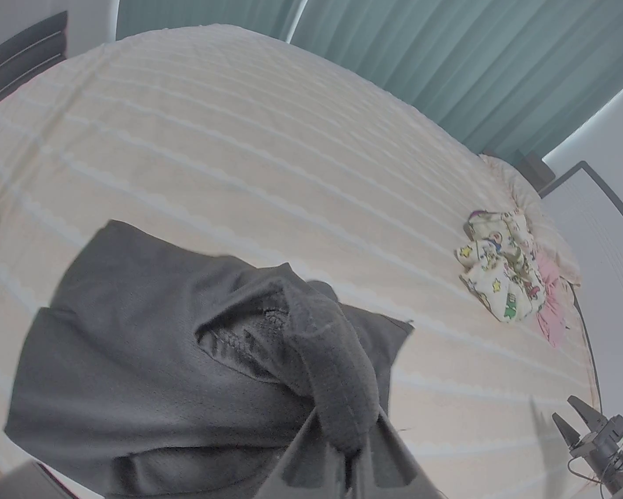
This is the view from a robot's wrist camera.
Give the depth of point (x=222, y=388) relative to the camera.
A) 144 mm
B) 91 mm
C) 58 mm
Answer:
A
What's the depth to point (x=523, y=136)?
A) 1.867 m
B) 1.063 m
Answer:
B
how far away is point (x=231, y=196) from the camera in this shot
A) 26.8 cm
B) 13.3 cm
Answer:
A
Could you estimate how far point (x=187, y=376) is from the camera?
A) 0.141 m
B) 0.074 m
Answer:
A
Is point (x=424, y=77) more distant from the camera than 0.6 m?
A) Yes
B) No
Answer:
A
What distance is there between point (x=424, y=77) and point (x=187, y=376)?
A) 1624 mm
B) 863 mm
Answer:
A
